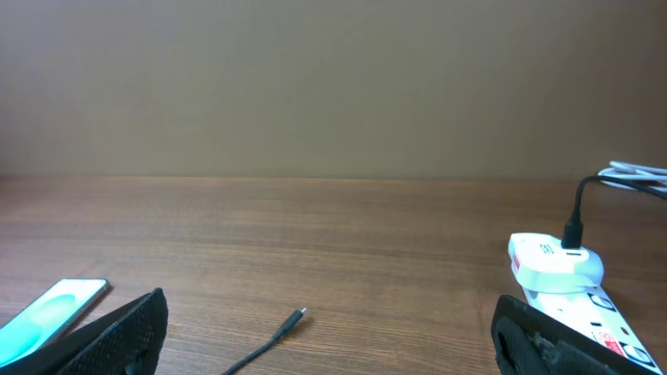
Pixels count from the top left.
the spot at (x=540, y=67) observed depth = 0.509 m
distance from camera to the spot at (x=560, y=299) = 0.299 m
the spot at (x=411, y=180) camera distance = 0.611 m
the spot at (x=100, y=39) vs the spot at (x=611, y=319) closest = the spot at (x=611, y=319)
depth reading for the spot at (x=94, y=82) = 0.660 m
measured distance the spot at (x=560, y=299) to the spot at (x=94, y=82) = 0.821 m
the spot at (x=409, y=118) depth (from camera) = 0.578 m
